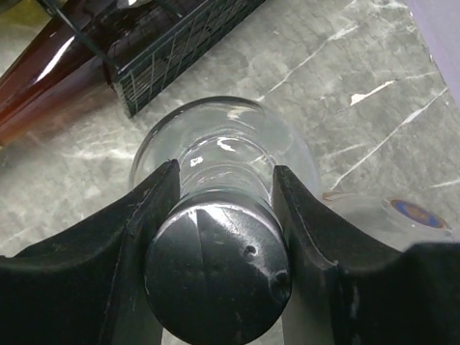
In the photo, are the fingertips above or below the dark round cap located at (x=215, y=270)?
above
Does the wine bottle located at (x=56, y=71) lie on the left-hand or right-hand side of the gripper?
left
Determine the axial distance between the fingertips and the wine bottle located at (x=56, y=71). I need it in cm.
11 cm
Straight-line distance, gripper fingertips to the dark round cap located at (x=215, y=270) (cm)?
6 cm
